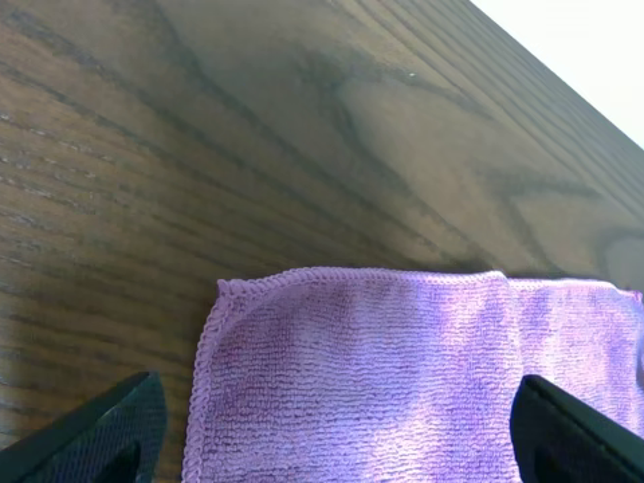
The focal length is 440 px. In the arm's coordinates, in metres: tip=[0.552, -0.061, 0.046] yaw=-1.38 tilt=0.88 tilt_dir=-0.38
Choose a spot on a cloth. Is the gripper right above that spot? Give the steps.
Cloth: at (362, 364)
Spot straight below the gripper: (243, 382)
Offset right in the image ≈ 0.046 m
Offset up in the image ≈ 0.005 m
Image right, in the arm's axes = (cos(yaw), sin(yaw)) = (cos(-1.38), sin(-1.38)) = (0.190, -0.982)
Image up, in the arm's axes = (-sin(yaw), cos(yaw)) = (0.982, 0.190)
Move = offset right * image right + offset up * image up = 0.046 * (0.190, -0.982) + 0.005 * (0.982, 0.190) = (0.014, -0.044) m
Target = tip + move = (0.552, -0.061) + (0.014, -0.044) = (0.566, -0.105) m
Length of the move = sqrt(0.014^2 + (-0.044)^2) = 0.046 m
Lined up (within 0.02 m)? 0.046 >= 0.02, so no
